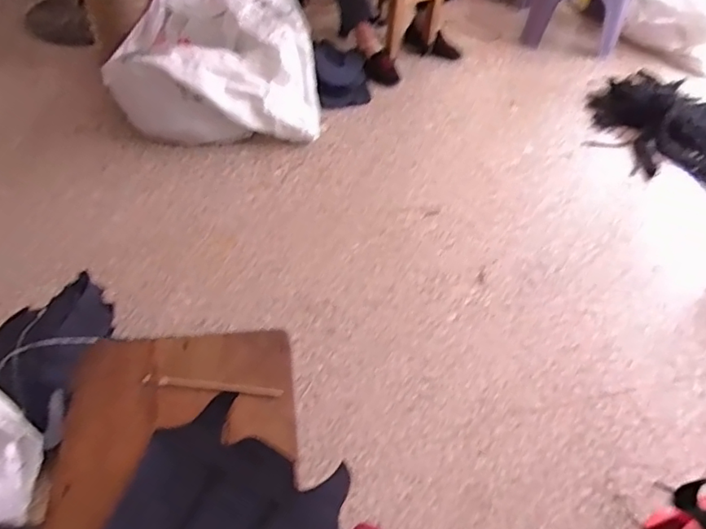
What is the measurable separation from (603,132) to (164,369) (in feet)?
5.115

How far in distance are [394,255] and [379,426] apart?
42.3 cm

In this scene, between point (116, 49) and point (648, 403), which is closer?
point (648, 403)

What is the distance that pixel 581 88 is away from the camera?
1.866 metres

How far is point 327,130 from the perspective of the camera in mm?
1545

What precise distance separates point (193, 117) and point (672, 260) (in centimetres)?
126.4

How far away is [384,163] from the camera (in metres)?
1.474

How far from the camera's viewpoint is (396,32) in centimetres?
181.9

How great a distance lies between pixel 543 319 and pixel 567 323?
5.0cm

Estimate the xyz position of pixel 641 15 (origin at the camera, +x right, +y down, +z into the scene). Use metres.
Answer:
(1.075, -0.928, 2.017)

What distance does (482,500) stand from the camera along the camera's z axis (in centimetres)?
93.3

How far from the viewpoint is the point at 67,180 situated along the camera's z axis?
52.87 inches

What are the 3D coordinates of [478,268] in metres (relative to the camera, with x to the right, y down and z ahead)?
(0.293, 0.010, 1.274)

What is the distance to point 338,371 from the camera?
3.535 ft

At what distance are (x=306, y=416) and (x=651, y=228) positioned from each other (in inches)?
40.34

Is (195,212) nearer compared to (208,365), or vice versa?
(208,365)

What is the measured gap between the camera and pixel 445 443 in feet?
3.269

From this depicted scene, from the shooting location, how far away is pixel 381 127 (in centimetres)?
163.3

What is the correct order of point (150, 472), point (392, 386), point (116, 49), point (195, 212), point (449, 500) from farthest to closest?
point (116, 49), point (195, 212), point (392, 386), point (449, 500), point (150, 472)

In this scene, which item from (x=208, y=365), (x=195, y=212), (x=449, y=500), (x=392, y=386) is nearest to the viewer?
(x=208, y=365)

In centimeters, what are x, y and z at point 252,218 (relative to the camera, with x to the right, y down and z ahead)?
(-24.2, -11.1, 131.1)

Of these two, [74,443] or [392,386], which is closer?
[74,443]

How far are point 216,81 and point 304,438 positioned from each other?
0.881 metres
